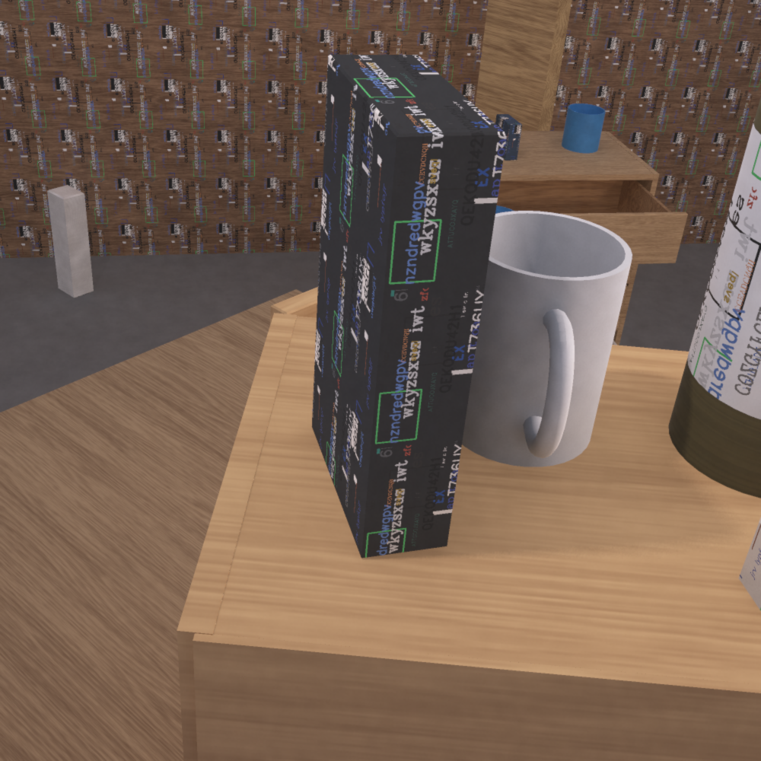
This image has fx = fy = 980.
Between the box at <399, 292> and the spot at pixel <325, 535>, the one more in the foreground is the box at <399, 292>.
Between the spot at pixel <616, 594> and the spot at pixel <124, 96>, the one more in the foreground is the spot at pixel <616, 594>.
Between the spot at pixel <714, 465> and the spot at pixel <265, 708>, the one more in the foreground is the spot at pixel <265, 708>.
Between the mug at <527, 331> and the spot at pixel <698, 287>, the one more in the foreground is the mug at <527, 331>.
